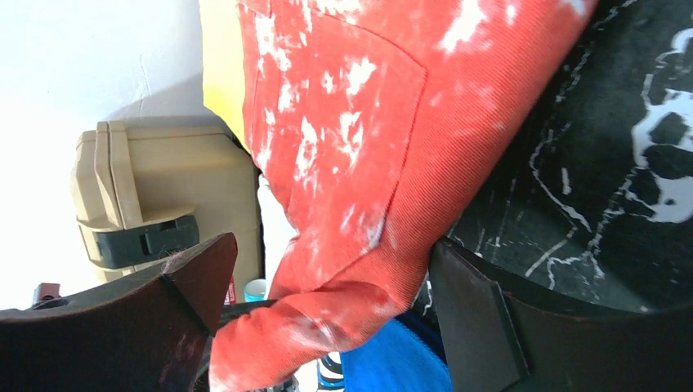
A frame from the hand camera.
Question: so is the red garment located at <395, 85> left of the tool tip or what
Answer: no

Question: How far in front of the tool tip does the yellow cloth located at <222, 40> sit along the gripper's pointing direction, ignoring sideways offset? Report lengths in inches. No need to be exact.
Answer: Still 14 inches.

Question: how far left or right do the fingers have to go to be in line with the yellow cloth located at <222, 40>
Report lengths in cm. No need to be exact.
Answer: 14 centimetres to the left, more or less.

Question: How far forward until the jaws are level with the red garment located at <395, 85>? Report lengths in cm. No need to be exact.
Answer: That'd be 6 centimetres.

